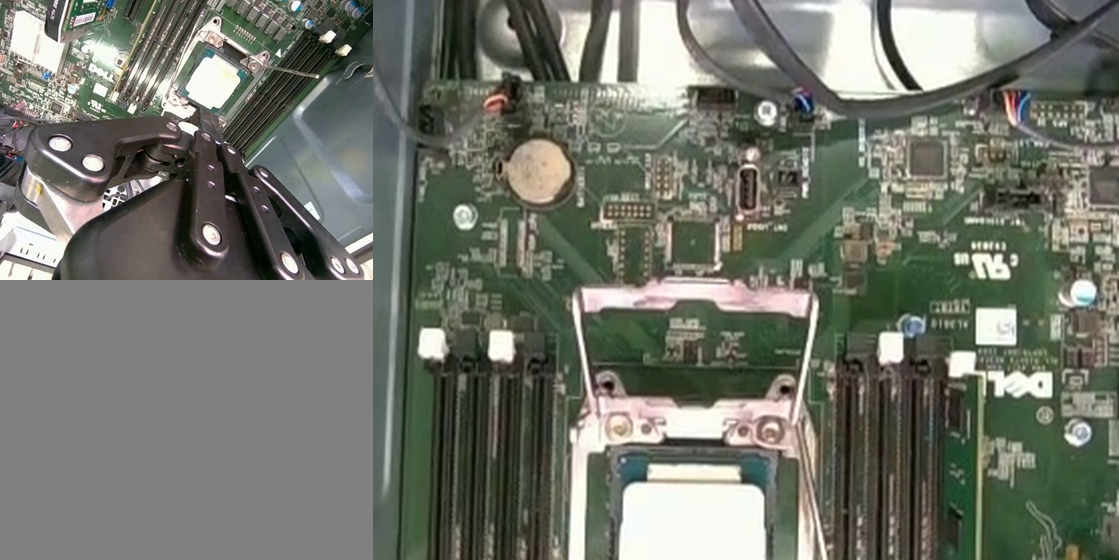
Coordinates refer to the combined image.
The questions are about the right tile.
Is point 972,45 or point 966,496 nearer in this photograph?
point 966,496

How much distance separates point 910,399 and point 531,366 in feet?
0.378

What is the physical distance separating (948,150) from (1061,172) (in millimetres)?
37

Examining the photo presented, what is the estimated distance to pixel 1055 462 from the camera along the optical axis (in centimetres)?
25.5

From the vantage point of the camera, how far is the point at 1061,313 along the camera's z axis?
10.16 inches

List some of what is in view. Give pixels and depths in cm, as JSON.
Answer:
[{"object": "motherboard", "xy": [976, 259], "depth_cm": 25.8}, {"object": "cpu", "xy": [692, 555], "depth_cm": 23.8}]

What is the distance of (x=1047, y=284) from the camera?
25.8 centimetres

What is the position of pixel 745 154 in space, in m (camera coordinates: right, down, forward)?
(0.000, -0.040, 0.254)

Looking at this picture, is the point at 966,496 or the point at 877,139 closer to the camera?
the point at 966,496

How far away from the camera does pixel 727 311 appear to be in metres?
0.250

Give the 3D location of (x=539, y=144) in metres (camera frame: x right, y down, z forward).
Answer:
(-0.064, -0.042, 0.246)

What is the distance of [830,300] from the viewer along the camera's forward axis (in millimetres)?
254

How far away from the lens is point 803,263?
0.255m

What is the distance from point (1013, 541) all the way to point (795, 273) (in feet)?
0.355

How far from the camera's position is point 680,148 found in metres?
0.255

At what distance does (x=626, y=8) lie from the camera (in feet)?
0.890

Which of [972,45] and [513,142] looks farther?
[972,45]
